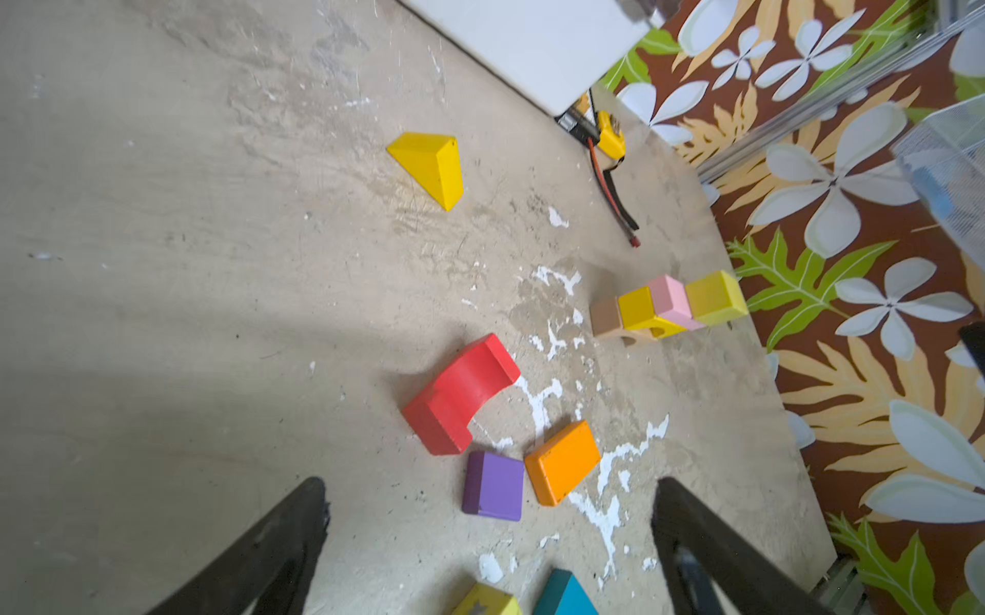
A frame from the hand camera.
Comparing the teal block at x=566, y=588 with the yellow star-marked wood block at x=484, y=594, the object closer to the gripper's fingertips is the yellow star-marked wood block.
For the purple block at x=494, y=479 and the orange block at x=566, y=459, the object farther from the fingertips of the gripper is the orange block.
